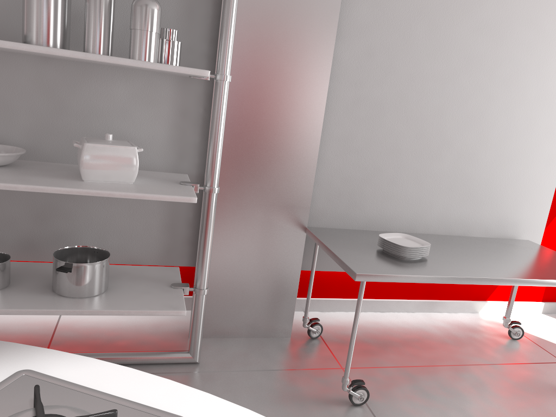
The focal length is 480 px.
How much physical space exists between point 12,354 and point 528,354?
3.10 m

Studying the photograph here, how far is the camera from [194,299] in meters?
2.37

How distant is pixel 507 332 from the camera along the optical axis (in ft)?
11.0

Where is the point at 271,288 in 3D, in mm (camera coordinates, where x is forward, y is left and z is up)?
(2746, 36, -454)

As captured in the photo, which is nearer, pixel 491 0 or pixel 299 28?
pixel 299 28

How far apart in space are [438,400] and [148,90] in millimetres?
2121

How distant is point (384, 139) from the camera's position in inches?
109

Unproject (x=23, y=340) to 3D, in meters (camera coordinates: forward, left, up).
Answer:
(2.46, 1.30, -0.67)

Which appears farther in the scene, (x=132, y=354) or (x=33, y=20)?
(x=132, y=354)

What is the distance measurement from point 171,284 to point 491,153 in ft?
6.78

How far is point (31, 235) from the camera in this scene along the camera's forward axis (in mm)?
2414

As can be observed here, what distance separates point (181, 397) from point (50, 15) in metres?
1.62

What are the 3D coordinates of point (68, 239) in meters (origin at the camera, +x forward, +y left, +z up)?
(2.46, 1.07, -0.16)

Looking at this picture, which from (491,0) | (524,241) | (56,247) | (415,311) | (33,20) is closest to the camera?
(33,20)

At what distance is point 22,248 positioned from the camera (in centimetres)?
242

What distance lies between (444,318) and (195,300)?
1.95 meters

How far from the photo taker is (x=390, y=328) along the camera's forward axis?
10.4 feet

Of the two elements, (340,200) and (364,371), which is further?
(340,200)

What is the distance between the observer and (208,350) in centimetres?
260

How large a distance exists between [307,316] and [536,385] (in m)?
1.33

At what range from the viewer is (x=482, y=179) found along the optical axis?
3.01 meters

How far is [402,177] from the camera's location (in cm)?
286

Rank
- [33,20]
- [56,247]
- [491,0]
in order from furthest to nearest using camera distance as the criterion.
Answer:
1. [491,0]
2. [56,247]
3. [33,20]
